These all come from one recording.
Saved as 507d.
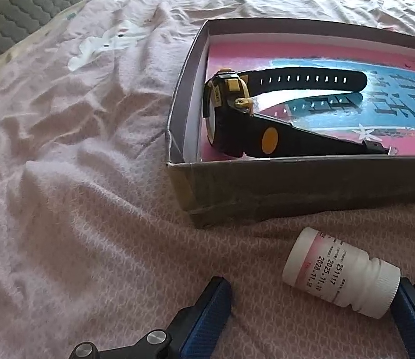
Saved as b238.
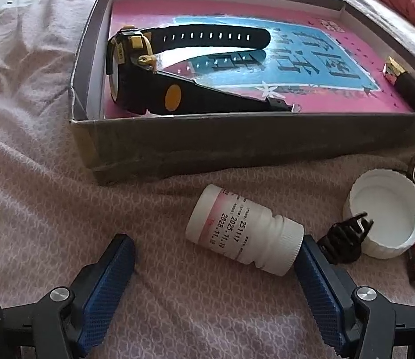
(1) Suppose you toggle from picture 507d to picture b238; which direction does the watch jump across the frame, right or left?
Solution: left
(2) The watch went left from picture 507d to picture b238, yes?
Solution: yes
